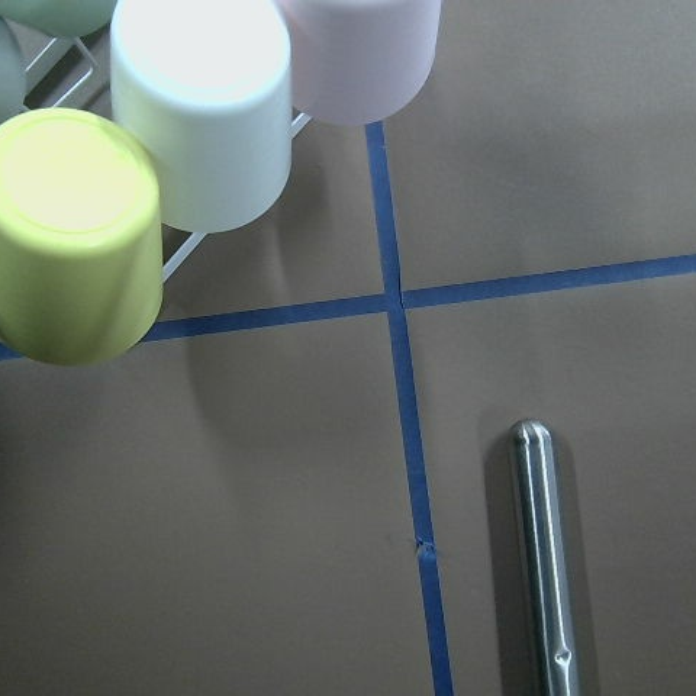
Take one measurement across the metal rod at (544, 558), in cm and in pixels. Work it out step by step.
True span ≈ 1.9 cm
Edge pixels: (527, 561), (565, 556)
Apparent span = √((565 − 527)² + (561 − 556)²) = 38 px
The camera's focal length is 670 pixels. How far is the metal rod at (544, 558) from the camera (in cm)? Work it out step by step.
Distance from the camera = focal length × true span ÷ apparent span = 670 × 1.9 ÷ 38 = 33.5 cm
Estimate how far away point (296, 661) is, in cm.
36.4
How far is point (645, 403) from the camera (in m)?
0.358
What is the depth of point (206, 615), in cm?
36.6
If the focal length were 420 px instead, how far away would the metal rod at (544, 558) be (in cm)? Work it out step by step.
Distance from the camera = focal length × true span ÷ apparent span = 420 × 1.9 ÷ 38 = 21.0 cm
